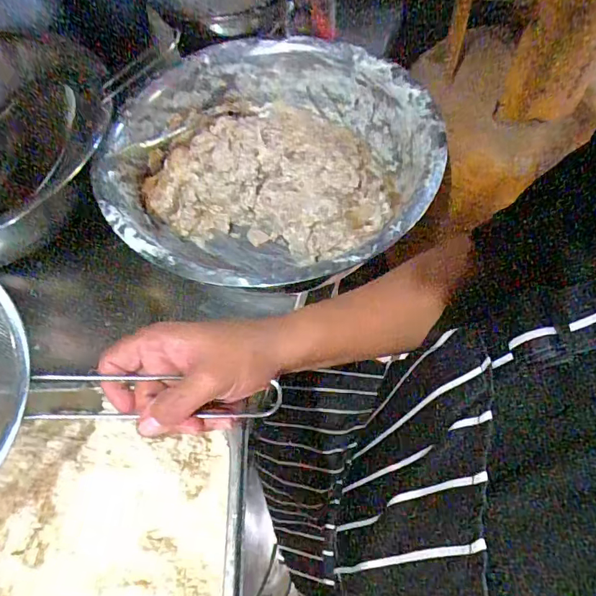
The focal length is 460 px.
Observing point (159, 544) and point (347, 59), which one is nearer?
point (159, 544)

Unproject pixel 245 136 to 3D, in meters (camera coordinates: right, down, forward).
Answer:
(-0.061, -0.187, 0.535)

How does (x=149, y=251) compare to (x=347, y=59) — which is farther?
(x=347, y=59)

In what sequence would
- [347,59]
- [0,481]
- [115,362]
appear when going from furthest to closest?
[347,59] → [0,481] → [115,362]

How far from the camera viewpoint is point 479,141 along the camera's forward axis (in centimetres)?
52.7

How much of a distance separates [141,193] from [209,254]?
3.91 inches

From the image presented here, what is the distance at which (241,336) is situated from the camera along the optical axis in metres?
0.311

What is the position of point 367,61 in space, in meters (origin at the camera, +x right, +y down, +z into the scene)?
(0.080, -0.272, 0.532)

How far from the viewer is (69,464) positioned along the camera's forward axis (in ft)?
1.123

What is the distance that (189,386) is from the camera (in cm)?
29.0

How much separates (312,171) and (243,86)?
17.5 cm

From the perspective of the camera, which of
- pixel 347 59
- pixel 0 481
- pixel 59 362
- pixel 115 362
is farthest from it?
pixel 347 59

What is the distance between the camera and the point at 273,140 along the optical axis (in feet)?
1.750

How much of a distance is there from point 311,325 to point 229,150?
0.920ft

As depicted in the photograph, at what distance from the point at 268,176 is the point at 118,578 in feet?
1.338

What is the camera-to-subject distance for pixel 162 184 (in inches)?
20.86

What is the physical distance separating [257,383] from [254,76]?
0.441 metres

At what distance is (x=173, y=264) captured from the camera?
40.3 cm

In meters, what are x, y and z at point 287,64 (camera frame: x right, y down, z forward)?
(-0.013, -0.294, 0.582)

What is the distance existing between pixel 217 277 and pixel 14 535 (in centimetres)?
24.2

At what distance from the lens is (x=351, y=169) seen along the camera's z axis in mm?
511

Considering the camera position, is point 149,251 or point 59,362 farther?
point 59,362
